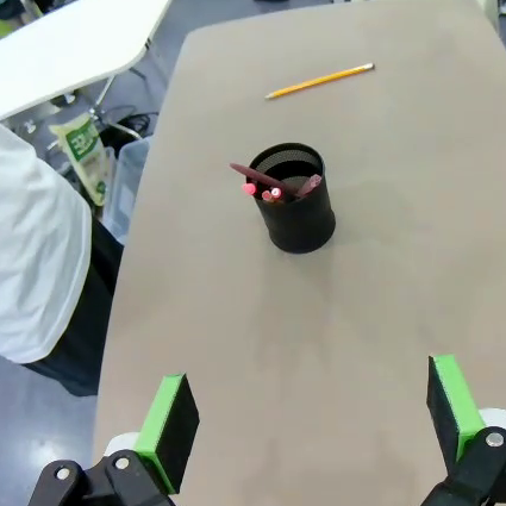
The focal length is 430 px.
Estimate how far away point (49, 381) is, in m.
1.547
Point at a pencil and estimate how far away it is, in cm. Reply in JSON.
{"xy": [322, 79], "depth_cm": 64.5}
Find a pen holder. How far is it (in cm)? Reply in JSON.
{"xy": [301, 207], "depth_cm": 42.9}
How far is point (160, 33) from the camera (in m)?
2.595
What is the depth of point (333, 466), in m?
0.385
